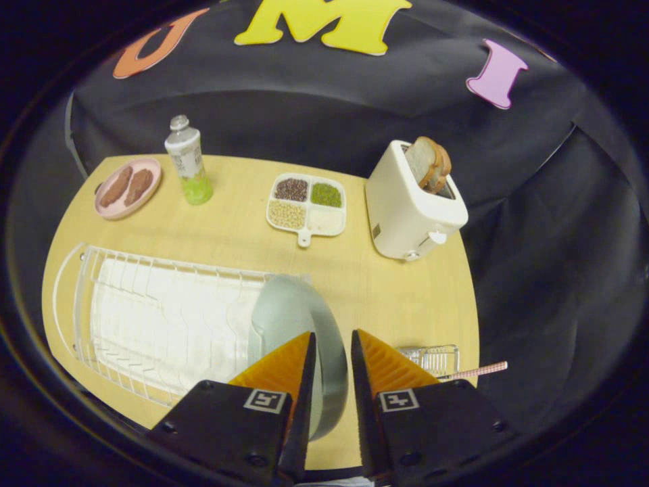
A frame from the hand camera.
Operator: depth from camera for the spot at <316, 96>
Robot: 40.0 cm
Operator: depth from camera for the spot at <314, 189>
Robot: 48.1 cm
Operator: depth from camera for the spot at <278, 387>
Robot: 7.7 cm
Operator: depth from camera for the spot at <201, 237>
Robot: 35.8 cm
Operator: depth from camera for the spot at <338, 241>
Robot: 44.5 cm
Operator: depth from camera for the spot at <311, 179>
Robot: 49.3 cm
